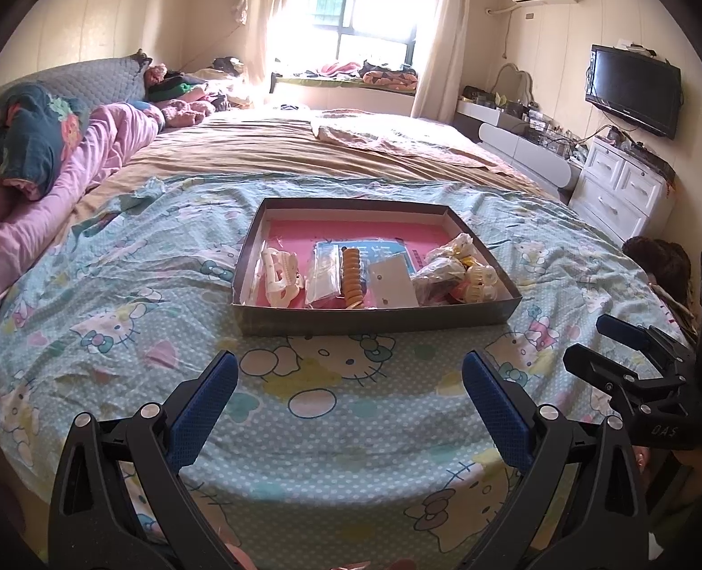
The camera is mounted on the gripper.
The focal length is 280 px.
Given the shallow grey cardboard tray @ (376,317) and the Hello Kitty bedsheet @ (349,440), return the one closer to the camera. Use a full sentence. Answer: Of the two, the shallow grey cardboard tray @ (376,317) and the Hello Kitty bedsheet @ (349,440), the one nearest the camera is the Hello Kitty bedsheet.
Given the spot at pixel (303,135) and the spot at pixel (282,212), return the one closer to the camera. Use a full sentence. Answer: Of the two, the spot at pixel (303,135) and the spot at pixel (282,212), the one nearest the camera is the spot at pixel (282,212).
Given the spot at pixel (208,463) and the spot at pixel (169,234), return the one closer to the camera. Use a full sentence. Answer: Of the two, the spot at pixel (208,463) and the spot at pixel (169,234), the one nearest the camera is the spot at pixel (208,463).
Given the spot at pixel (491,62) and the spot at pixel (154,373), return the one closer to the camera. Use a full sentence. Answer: Of the two, the spot at pixel (491,62) and the spot at pixel (154,373), the one nearest the camera is the spot at pixel (154,373).
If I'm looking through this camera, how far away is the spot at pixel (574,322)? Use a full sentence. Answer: The depth at the spot at pixel (574,322) is 0.295 meters.
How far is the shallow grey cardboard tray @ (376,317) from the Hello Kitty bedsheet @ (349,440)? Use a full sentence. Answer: The distance separating the shallow grey cardboard tray @ (376,317) and the Hello Kitty bedsheet @ (349,440) is roughly 0.109 meters.
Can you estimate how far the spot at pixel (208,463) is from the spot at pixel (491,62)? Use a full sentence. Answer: The distance from the spot at pixel (491,62) to the spot at pixel (208,463) is 3.496 meters.
